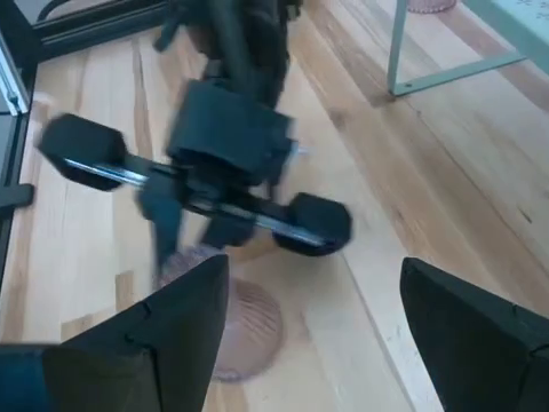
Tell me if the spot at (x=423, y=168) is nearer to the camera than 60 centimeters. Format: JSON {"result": true}
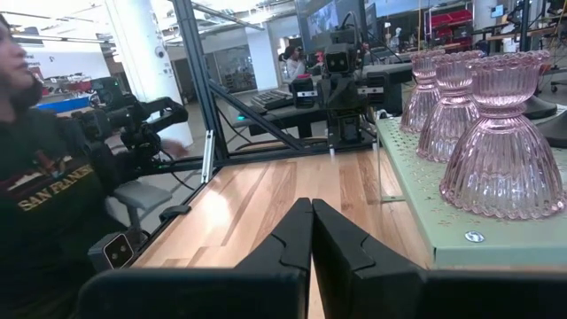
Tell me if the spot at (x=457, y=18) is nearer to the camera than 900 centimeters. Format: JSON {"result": true}
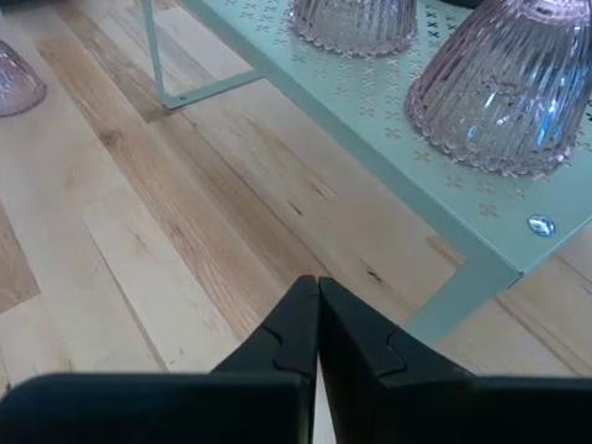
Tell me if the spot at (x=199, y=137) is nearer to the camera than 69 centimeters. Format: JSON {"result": true}
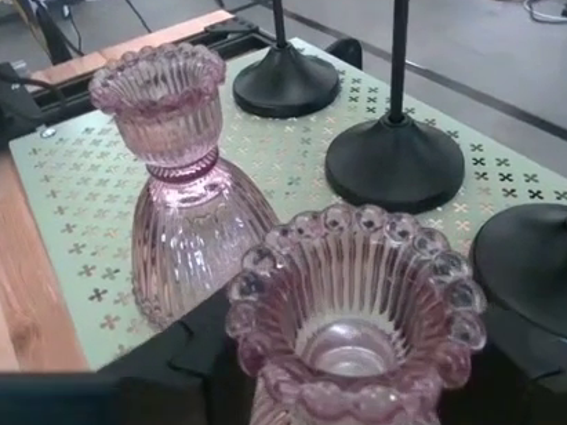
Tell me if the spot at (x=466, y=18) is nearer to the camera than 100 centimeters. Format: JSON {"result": false}
